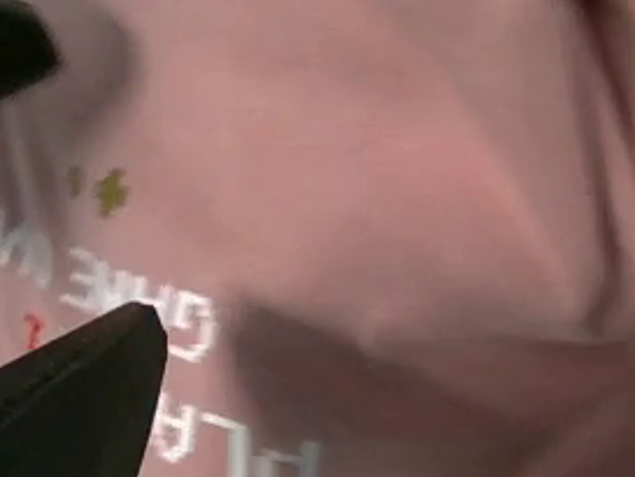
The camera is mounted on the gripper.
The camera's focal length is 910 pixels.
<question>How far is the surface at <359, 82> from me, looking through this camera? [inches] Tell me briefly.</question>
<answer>The depth of the surface at <359, 82> is 6.3 in.</answer>
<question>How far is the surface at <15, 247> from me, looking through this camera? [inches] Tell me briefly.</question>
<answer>The depth of the surface at <15, 247> is 8.9 in.</answer>
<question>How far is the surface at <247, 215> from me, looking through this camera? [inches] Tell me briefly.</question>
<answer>The depth of the surface at <247, 215> is 6.9 in.</answer>
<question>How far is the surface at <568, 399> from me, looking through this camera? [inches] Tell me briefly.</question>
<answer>The depth of the surface at <568, 399> is 5.8 in.</answer>
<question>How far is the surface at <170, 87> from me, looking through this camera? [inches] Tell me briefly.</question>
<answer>The depth of the surface at <170, 87> is 7.4 in.</answer>
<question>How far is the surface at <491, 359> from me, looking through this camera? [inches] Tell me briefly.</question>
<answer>The depth of the surface at <491, 359> is 5.9 in.</answer>
